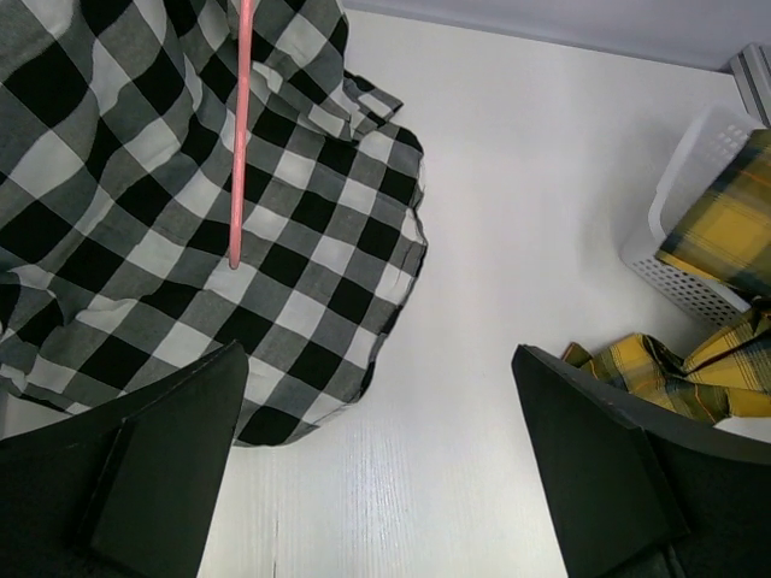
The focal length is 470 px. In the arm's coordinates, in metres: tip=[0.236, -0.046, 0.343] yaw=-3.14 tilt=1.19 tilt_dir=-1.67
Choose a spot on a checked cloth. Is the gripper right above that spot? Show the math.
Checked cloth: at (122, 289)
Going straight down, the gripper lands at: (298, 414)
Error right in the image ~ -0.169 m
Error up in the image ~ 0.104 m
Image right, in the arm's axes = (cos(yaw), sin(yaw)) = (cos(-3.14), sin(-3.14)) = (-1.000, -0.002)
Image up, in the arm's axes = (-sin(yaw), cos(yaw)) = (0.002, -1.000)
Move = error right * image right + error up * image up = -0.169 * (-1.000, -0.002) + 0.104 * (0.002, -1.000) = (0.169, -0.104) m
Goal = tip + move = (0.236, -0.046) + (0.169, -0.104) = (0.405, -0.150) m
Length of the move = sqrt(0.169**2 + (-0.104)**2) = 0.198 m
Lined up (within 0.02 m)? 0.198 >= 0.02, so no
